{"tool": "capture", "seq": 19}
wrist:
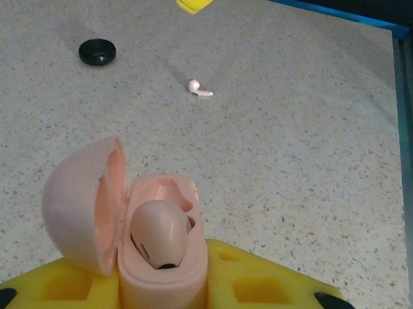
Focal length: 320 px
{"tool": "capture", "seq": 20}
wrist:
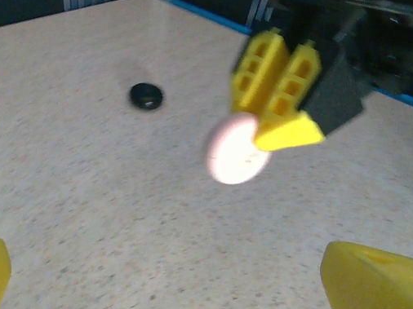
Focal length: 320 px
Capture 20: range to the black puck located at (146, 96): 0.425 metres
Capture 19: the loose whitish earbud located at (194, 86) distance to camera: 0.382 metres
